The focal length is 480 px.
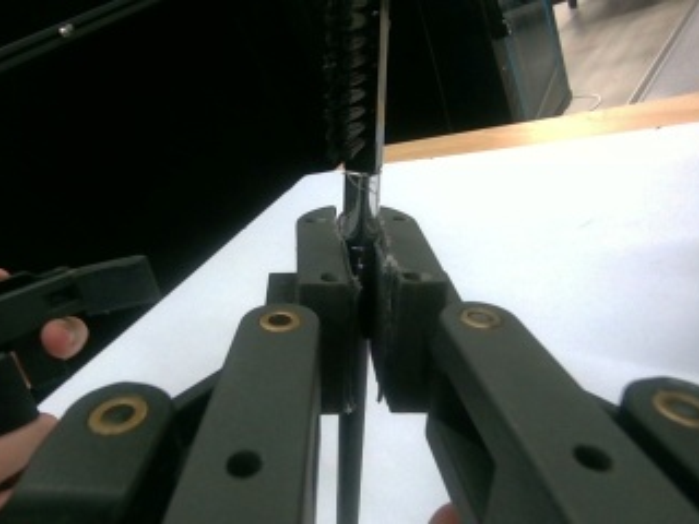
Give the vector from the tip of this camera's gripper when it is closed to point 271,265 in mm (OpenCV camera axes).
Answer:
(-78, -5, 352)

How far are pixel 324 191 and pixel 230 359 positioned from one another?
50.4cm

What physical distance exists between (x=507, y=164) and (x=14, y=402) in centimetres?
40.1

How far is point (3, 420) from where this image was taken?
0.13 metres

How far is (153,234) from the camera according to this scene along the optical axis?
113.7cm

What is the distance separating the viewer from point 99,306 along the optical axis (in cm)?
22.8

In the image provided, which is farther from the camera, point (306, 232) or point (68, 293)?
point (68, 293)

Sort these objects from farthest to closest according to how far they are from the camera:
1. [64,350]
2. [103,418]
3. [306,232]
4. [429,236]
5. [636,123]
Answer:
[636,123] → [429,236] → [64,350] → [306,232] → [103,418]

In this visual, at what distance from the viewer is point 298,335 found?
0.07 m

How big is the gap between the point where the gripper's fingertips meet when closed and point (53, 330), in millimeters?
170

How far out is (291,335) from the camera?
0.243 feet

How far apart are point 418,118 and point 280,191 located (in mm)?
468

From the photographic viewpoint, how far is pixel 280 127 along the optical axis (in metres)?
1.43

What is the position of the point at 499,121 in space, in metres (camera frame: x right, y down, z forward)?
(0.454, -0.430, 1.479)

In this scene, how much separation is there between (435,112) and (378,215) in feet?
4.58

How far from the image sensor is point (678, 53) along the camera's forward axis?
211.8cm

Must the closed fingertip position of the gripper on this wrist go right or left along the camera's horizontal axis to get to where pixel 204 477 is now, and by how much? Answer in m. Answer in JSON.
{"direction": "left", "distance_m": 0.016}

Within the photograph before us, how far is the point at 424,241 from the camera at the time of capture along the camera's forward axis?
10.0 centimetres

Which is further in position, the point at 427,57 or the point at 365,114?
the point at 427,57

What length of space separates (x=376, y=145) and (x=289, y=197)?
1.651 ft

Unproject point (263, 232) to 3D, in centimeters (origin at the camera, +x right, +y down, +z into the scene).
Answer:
(-9.9, -3.4, 53.7)

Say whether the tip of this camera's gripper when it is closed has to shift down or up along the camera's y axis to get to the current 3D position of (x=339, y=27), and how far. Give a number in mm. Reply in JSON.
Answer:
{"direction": "up", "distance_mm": 52}

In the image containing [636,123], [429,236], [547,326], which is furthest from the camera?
[636,123]

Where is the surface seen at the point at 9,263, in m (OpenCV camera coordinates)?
(-0.686, 0.002, 0.906)

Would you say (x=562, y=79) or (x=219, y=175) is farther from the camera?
(x=562, y=79)

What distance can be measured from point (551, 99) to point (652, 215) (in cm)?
181.3

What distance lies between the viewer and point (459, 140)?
56.5 centimetres
